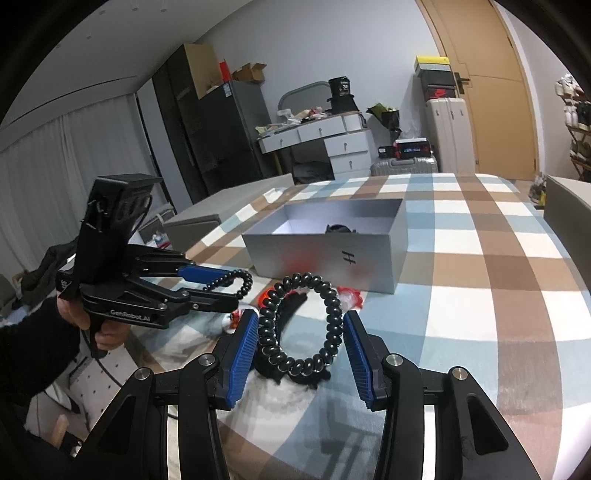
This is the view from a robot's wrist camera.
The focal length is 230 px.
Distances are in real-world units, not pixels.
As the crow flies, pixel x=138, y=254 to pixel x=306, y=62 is 94.1 inches.
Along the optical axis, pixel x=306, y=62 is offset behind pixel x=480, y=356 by 59.8 inches.
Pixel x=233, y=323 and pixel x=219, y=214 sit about 15.3 inches from each other.
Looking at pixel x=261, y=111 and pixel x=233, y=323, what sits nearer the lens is pixel x=233, y=323.
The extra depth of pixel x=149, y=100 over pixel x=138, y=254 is 72.5 inches.
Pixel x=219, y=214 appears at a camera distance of 21.3 inches.
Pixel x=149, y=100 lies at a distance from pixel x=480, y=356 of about 144.7 inches.
